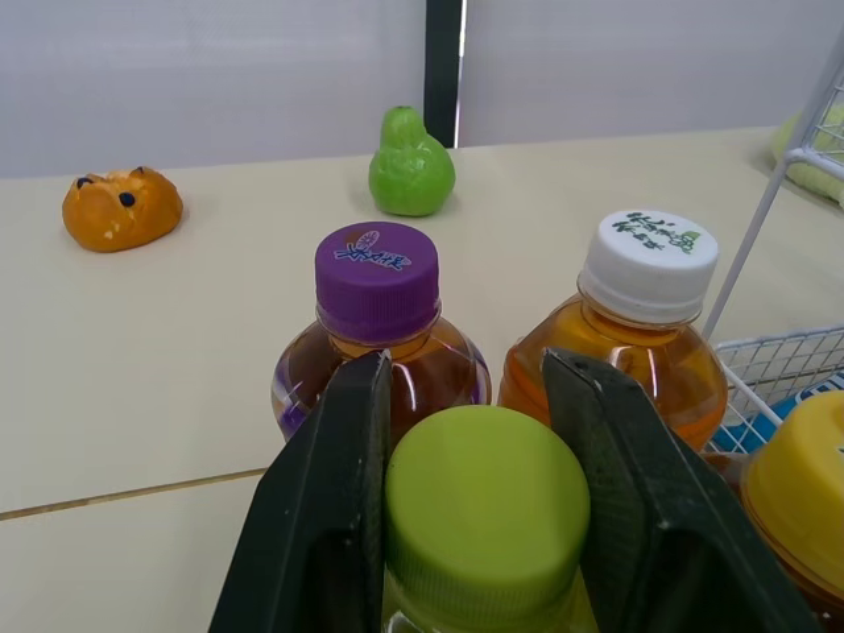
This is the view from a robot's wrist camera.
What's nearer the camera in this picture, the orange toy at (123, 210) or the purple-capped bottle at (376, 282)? The purple-capped bottle
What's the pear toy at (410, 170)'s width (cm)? Around 7.0 cm
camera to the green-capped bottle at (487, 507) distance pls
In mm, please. Around 71 mm
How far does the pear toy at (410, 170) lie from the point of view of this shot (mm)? Around 422 mm
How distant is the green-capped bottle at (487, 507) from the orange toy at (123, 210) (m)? Around 0.409 m
